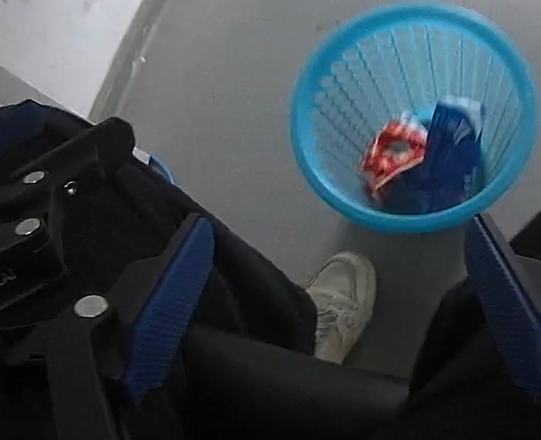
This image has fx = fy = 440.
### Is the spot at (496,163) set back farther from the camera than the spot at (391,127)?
no

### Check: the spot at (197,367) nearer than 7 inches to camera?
no

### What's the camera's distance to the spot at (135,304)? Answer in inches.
3.5 inches

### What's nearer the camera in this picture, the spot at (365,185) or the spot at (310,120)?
the spot at (310,120)

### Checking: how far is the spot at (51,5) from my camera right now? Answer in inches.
29.5 inches

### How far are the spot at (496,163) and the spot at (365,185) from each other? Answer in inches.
7.8 inches

